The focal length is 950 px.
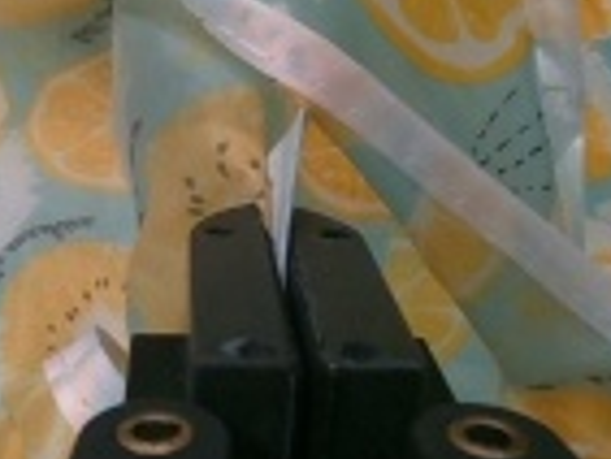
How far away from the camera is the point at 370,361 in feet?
0.253

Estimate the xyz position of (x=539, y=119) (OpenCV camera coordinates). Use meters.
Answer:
(0.031, -0.015, 0.133)

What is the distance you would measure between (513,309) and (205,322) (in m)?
0.059

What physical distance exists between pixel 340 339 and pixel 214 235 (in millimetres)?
29

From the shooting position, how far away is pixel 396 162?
115 mm

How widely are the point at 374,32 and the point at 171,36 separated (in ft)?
0.098

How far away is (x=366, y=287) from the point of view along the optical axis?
3.52 inches

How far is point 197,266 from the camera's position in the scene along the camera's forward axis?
0.093 m

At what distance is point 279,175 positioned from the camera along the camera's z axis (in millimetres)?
122

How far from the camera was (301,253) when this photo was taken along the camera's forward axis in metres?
0.097

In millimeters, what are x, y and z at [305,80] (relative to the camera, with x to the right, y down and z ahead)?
(0, -18, 114)

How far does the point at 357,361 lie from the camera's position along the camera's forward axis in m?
0.077

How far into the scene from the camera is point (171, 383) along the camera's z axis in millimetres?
85

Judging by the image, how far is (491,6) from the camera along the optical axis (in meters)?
0.132

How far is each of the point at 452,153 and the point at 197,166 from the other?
37 millimetres

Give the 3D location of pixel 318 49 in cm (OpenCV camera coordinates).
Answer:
(0.1, -2.1, 11.3)
